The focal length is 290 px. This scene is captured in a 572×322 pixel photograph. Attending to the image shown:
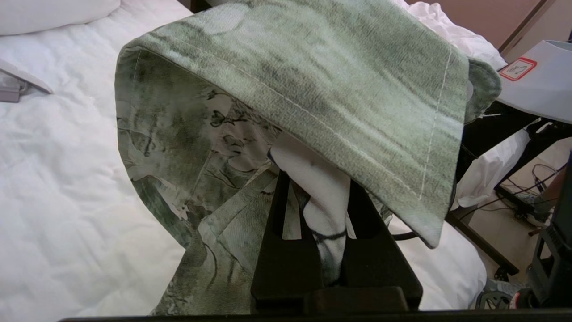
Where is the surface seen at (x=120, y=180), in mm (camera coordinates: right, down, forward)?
(-285, 23, 492)

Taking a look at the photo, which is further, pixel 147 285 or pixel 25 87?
pixel 25 87

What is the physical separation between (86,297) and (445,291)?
566 mm

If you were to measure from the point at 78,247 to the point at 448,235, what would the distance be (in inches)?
26.13

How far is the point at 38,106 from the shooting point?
0.561 metres

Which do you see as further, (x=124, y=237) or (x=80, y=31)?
(x=80, y=31)

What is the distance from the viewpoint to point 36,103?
1.845 ft

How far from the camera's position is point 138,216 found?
0.469 meters

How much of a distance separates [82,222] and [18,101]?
33.2cm

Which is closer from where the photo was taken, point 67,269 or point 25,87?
point 67,269

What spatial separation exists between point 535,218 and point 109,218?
6.833ft

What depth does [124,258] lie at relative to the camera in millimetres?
412

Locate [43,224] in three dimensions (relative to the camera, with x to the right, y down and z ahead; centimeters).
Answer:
(-37.0, 8.7, 43.1)

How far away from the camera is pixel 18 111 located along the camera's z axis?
21.59 inches

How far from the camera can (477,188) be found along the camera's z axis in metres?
1.043

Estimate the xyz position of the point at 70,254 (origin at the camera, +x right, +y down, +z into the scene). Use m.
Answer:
(-0.297, 0.121, 0.390)

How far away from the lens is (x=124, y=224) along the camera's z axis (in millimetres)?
451

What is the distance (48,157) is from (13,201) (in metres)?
0.092

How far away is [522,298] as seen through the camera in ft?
1.450

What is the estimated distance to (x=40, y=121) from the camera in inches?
21.34

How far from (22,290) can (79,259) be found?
7.5cm
